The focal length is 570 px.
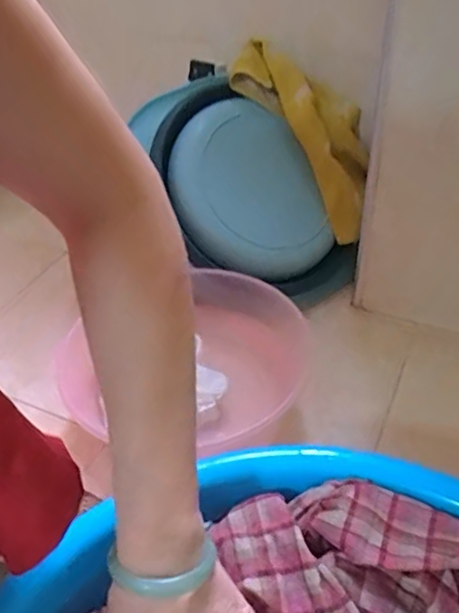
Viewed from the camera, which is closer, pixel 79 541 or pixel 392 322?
pixel 79 541

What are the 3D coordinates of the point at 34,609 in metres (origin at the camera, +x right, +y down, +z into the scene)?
(-0.135, 0.210, 0.409)

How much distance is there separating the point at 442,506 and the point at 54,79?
0.397 metres

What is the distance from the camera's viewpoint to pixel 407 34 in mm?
621

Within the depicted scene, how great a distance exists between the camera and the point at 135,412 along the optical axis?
0.347 m

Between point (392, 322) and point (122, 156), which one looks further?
point (392, 322)

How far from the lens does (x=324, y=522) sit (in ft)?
1.362

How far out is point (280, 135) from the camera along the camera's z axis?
0.828 metres

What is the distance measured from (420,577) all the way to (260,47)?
0.708m

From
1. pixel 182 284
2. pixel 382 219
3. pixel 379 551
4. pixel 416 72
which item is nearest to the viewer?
pixel 182 284

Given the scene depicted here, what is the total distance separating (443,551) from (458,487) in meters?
0.059

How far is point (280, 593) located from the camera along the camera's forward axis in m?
0.396

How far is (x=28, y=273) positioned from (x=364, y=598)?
2.541ft

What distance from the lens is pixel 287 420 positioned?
67.5 cm

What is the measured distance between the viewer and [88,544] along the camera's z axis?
16.83 inches

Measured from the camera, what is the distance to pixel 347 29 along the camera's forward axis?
2.480 ft

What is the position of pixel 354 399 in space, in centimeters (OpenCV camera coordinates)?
(15.3, 11.3, 70.1)

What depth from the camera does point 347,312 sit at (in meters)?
0.871

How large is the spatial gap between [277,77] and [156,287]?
59.2 centimetres

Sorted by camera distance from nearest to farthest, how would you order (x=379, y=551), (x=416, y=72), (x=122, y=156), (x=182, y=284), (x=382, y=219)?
(x=122, y=156) → (x=182, y=284) → (x=379, y=551) → (x=416, y=72) → (x=382, y=219)

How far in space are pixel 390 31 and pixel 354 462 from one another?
1.614ft

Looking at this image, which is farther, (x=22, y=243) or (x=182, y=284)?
(x=22, y=243)

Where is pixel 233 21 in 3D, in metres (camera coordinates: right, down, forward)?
(0.007, -0.471, 0.935)
